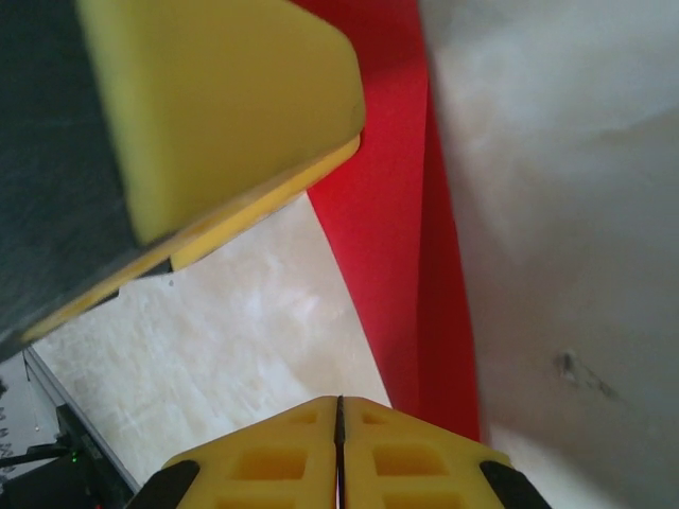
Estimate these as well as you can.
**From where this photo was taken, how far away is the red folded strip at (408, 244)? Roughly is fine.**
Approximately 10 centimeters

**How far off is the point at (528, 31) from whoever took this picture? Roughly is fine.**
Approximately 8 centimeters

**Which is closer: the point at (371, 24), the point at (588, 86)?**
The point at (588, 86)

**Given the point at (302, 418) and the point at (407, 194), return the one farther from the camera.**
The point at (407, 194)

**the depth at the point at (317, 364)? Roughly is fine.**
Approximately 14 centimeters

